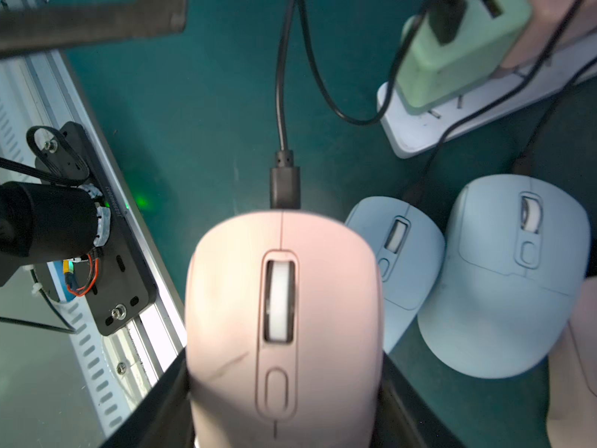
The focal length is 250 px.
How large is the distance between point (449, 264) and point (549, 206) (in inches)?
2.13

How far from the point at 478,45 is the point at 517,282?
11.0 cm

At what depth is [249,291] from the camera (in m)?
0.074

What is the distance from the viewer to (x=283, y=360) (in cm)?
7.1

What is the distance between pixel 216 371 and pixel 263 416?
0.69 inches

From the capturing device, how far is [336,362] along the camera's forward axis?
73 mm

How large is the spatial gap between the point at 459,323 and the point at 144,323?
24.3cm

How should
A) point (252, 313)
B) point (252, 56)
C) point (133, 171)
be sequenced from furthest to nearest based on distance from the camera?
point (133, 171)
point (252, 56)
point (252, 313)

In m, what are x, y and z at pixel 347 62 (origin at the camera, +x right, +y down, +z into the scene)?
(0.036, -0.112, 0.187)

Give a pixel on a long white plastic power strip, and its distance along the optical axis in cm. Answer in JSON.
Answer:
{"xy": [416, 132], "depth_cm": 16.6}

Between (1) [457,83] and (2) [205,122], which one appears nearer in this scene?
(1) [457,83]

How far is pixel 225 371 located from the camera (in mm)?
72

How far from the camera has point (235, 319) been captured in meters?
0.073

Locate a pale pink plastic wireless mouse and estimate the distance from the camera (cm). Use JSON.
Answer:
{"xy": [281, 303], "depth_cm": 7.3}

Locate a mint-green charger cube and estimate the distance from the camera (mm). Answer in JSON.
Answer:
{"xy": [460, 53], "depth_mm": 115}

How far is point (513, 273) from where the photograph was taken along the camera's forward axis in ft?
0.469

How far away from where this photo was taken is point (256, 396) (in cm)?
7.1

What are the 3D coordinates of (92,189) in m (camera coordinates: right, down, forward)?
(-0.191, -0.030, 0.214)

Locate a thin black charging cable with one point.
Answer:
[279,97]

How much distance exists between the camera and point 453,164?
0.173m
